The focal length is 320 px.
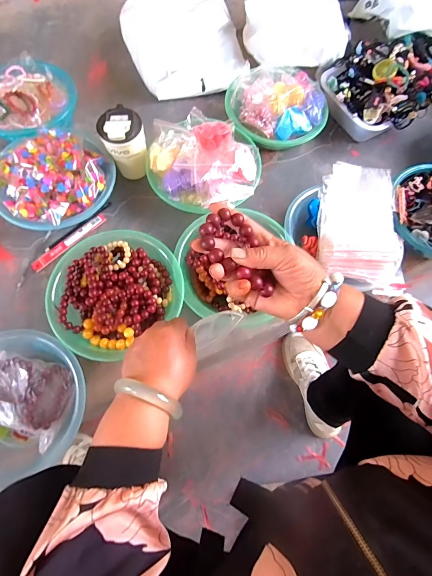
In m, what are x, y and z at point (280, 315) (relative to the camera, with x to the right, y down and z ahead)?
(0.065, 0.027, 0.328)

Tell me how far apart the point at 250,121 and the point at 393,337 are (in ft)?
2.028

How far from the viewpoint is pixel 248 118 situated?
73.3cm

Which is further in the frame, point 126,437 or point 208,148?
point 208,148

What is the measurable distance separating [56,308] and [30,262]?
0.174 metres

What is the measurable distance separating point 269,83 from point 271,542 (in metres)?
0.836

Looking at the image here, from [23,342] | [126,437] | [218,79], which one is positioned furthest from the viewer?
[218,79]

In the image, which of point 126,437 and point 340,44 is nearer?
point 126,437

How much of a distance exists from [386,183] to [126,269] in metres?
0.559

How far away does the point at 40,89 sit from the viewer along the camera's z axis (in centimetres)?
73.3

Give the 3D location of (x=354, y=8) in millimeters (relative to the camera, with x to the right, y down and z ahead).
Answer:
(429, -869, 966)

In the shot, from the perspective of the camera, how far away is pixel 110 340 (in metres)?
0.582

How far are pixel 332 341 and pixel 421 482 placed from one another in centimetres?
12.8

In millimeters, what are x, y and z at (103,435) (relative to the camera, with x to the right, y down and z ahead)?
(-102, 134, 304)

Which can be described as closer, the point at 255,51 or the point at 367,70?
the point at 367,70

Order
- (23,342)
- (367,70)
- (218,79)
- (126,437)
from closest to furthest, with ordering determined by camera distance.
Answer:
(126,437), (23,342), (367,70), (218,79)

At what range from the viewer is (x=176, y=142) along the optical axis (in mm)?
661

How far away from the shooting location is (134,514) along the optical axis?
0.278 metres

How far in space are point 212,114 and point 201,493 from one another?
0.917 meters

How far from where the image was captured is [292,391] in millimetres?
784

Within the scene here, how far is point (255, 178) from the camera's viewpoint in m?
0.664

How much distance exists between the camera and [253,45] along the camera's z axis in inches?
32.58

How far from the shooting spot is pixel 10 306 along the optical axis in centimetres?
65.2
